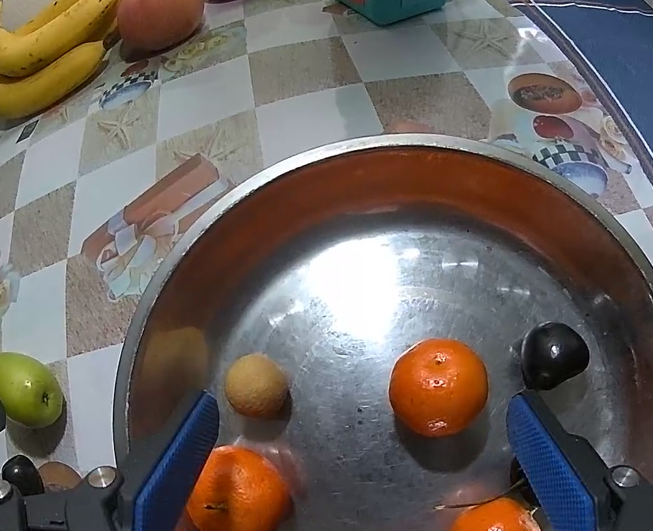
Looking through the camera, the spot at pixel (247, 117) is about 23 cm away.
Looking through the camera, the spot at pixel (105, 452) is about 16 cm away.
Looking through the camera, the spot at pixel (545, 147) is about 19 cm away.
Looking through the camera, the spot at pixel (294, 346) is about 17 cm away.
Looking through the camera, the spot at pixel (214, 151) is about 22 cm away.
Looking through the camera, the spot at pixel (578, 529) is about 6 cm away.
